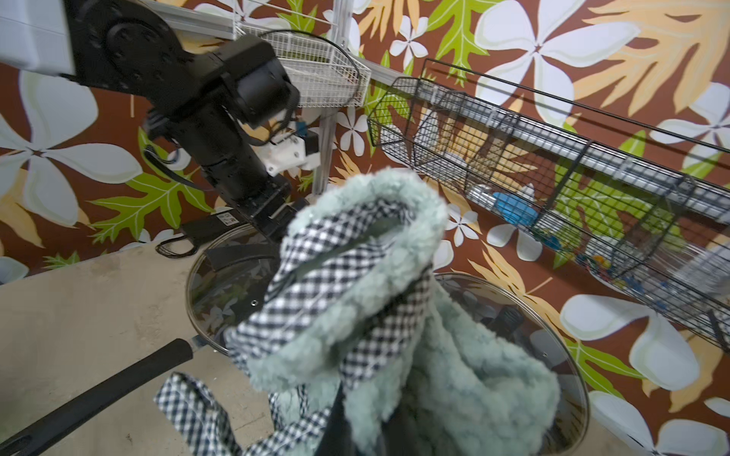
**Depth comparison between pixel (334, 115) and pixel (102, 354): which is farther?**
pixel (334, 115)

**Depth comparison between pixel (641, 134) and pixel (177, 281): which is farther?**
pixel (177, 281)

**Depth comparison between pixel (617, 17) and pixel (192, 29): which is farther?**
pixel (192, 29)

**I want to know how far pixel (334, 115) is from pixel (192, 29). [centimeters] No need to be exact.**
40 centimetres

**How far into the scene is pixel (296, 267), counting from the camera (centimeters)? No need to be exact.**
7 centimetres

**What is the Euclidean distance between pixel (617, 17) and pixel (102, 354) (centimeters)? No need to be exact.**
88 centimetres

**Roughly how far is pixel (296, 267) from pixel (177, 281) in the actual scene (centimeters)? No need to be exact.**
57 centimetres

